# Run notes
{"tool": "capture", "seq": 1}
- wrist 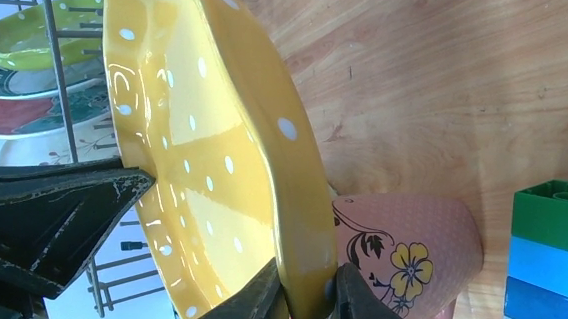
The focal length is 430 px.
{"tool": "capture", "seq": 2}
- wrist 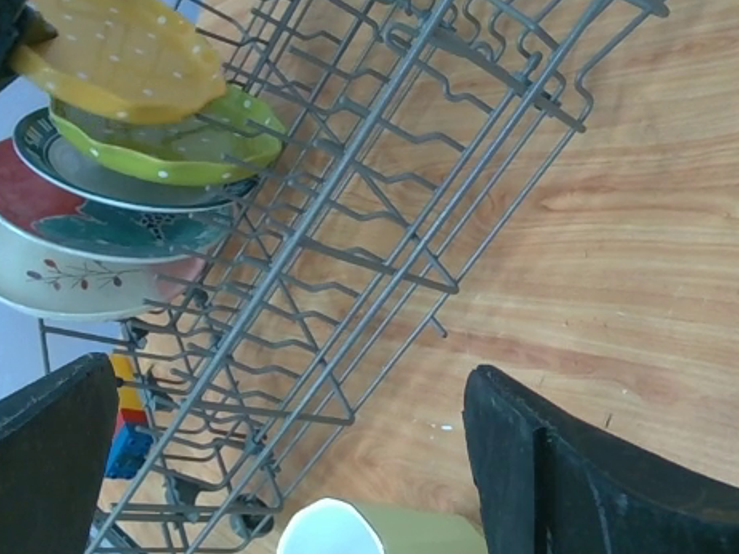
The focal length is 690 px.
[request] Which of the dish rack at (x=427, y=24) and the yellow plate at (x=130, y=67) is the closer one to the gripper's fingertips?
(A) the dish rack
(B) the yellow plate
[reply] (A)
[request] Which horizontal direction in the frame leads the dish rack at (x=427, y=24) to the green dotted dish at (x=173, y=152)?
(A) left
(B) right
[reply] (A)
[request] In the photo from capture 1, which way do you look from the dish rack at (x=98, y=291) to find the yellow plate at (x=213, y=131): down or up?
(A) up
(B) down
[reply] (A)
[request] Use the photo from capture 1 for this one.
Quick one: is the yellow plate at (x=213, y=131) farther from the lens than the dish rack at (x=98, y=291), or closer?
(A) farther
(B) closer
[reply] (B)
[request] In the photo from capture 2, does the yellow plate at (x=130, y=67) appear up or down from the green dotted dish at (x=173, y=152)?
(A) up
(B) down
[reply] (A)
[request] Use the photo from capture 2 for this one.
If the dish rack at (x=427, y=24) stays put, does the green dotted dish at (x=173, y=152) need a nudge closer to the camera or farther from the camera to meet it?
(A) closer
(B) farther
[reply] (A)
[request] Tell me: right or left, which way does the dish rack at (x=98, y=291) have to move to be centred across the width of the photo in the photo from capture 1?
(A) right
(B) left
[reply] (A)
